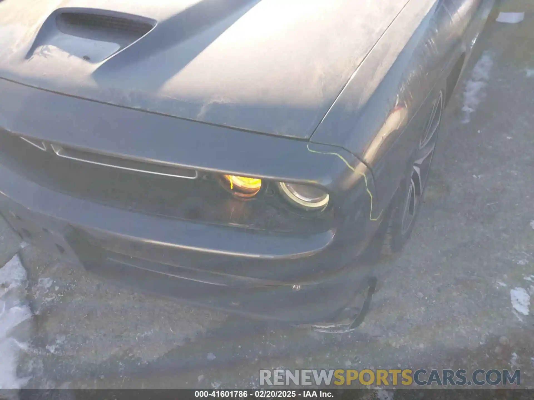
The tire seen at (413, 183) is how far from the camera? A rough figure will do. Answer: 2.2 m
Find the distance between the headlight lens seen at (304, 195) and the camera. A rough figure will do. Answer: 1.6 m
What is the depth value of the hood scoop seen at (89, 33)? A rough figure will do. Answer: 1.8 m
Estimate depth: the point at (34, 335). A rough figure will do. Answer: 2.3 m
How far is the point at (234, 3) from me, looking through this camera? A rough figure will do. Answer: 1.9 m
